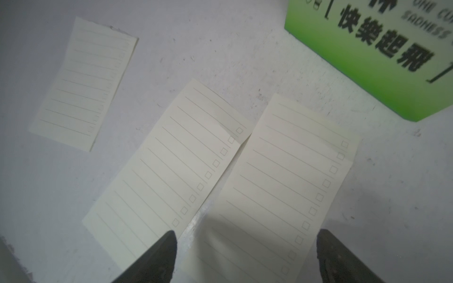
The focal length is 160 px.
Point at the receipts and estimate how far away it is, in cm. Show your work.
Pixel: (169, 169)
Edges: (133, 154), (200, 206)
Span in pixels = √((200 - 133)² + (206 - 154)²) = 85 px
Actual span ≈ 7.0 cm
Distance from the camera = focal length × actual span / span in pixels = 160 × 7.0 / 85 = 13.2 cm
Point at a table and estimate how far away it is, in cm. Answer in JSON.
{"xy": [220, 48], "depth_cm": 14.3}
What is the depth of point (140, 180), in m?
0.12
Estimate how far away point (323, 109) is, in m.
0.12
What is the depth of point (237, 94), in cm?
13.2
